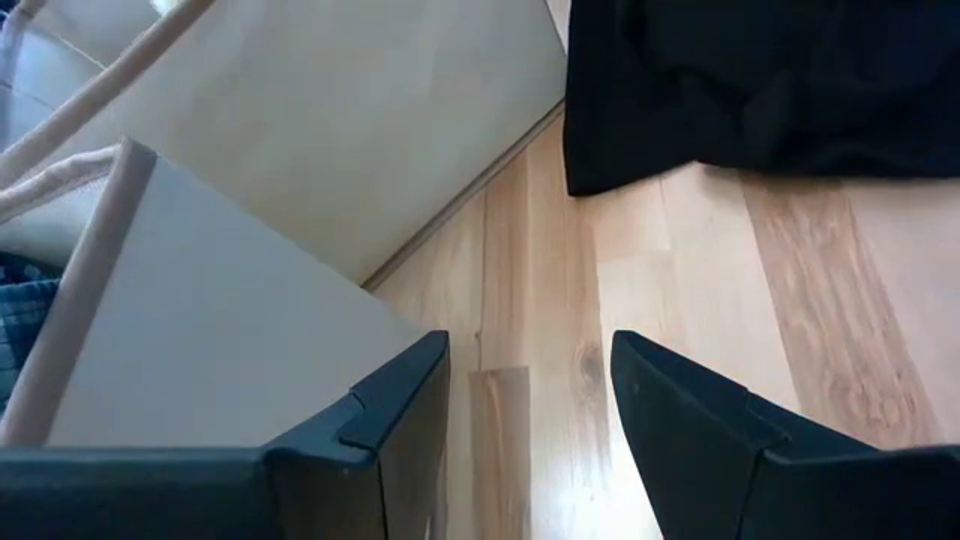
Seen through the front of a slide of this image, which side holds the black garment near x=782, y=87, left or right?
A) right
B) left
A
Compared with the right side of the image, does the left side show more or less of the black garment near x=782, y=87?
A) more
B) less
B
